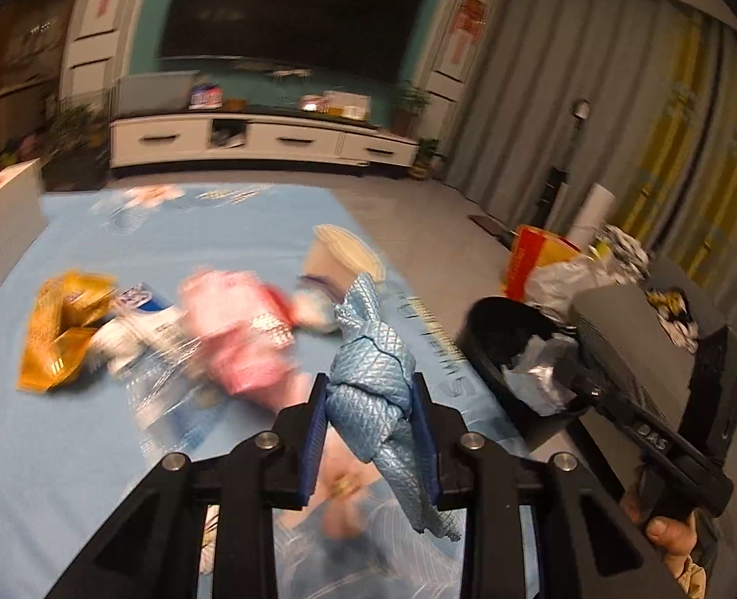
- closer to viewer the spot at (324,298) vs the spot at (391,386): The spot at (391,386).
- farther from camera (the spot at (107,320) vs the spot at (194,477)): The spot at (107,320).
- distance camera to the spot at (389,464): 10.0 cm.
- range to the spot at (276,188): 55.5 cm.
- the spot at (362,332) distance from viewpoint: 12.1 cm.
